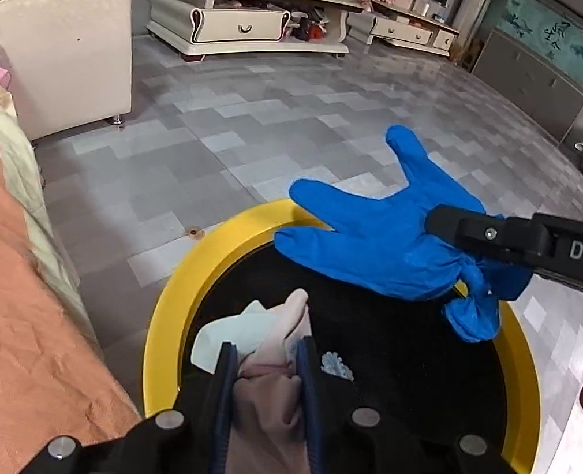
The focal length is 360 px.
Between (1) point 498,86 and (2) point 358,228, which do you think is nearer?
(2) point 358,228

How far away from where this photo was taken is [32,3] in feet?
2.17

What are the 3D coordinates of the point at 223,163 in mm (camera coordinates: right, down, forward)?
(-227, -253, 1177)

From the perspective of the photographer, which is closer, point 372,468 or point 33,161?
point 372,468

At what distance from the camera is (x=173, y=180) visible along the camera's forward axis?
105.9 cm

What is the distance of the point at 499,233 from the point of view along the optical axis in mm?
133

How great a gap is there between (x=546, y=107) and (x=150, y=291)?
4.69m

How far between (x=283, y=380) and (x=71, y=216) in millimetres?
986

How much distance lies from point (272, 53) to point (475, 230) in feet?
7.55

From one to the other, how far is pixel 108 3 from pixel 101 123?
489 millimetres

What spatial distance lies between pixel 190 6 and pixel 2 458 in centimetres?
201.1

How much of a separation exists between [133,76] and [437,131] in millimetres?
1699

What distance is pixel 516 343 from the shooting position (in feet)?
0.76

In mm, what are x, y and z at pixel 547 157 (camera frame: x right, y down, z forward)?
(2403, -786, 2637)

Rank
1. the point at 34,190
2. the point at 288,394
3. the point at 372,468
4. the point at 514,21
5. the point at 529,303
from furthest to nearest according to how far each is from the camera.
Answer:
the point at 514,21 > the point at 529,303 > the point at 34,190 > the point at 288,394 > the point at 372,468

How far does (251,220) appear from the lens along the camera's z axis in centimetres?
24.3

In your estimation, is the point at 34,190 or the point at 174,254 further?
the point at 174,254

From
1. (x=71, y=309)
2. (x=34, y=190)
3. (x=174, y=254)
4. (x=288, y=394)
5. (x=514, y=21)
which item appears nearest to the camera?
(x=288, y=394)

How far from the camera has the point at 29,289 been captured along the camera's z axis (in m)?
0.20

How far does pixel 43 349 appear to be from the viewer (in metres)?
0.17

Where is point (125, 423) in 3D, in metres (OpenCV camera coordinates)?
(-0.097, 0.109, 0.173)

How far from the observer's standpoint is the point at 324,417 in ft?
0.25

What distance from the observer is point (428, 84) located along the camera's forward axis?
2.72 m
